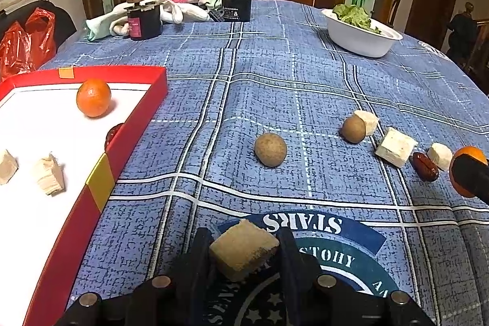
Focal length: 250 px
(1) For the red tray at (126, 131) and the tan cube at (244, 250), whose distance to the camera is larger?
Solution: The red tray
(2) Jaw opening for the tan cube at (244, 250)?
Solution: 1.0 inches
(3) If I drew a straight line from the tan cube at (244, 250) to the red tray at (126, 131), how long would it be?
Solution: 3.9 inches
